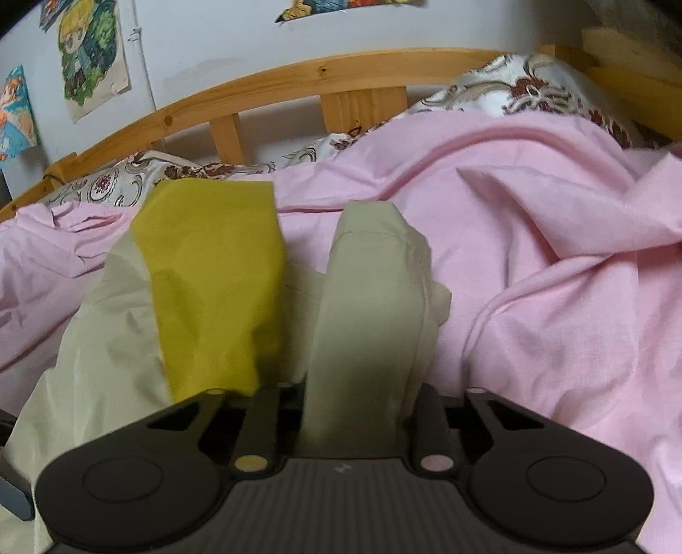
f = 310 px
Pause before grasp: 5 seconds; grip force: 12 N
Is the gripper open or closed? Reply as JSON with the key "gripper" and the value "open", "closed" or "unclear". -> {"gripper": "unclear"}
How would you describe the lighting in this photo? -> Soft indoor light, darker near the gripper
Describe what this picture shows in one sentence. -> A black gripper is in front of beige and mustard-yellow fabric on a bed with pink bedding, patterned fabric and a curved wooden headboard, with colourful pictures on the wall behind.
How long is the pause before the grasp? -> 5 seconds
how far the pink sheet located at (533,239) from the wooden bed rail located at (299,81)
[inches] A rough figure will do. -> The estimated distance from the wooden bed rail located at (299,81) to the pink sheet located at (533,239) is 15 inches.
